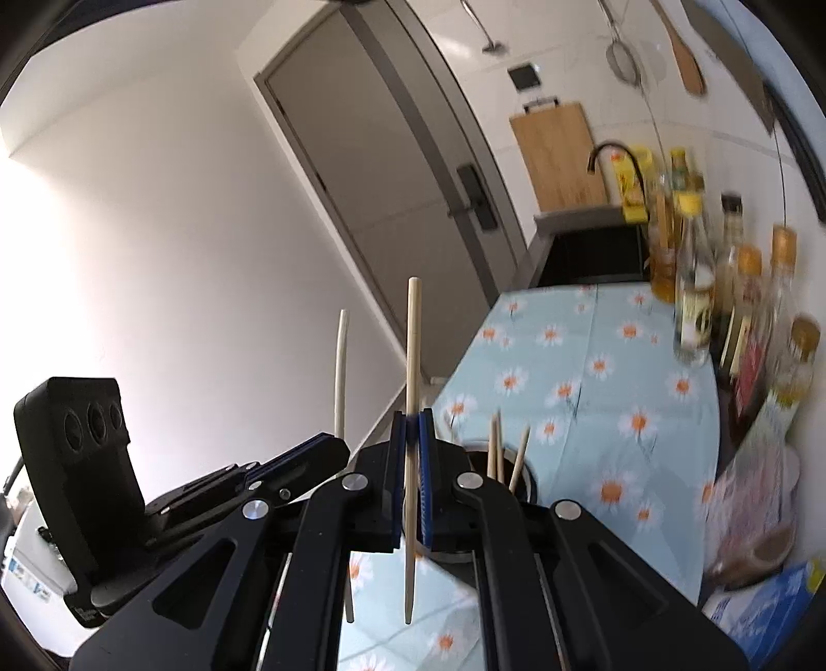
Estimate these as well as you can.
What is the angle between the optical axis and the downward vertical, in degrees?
63°.
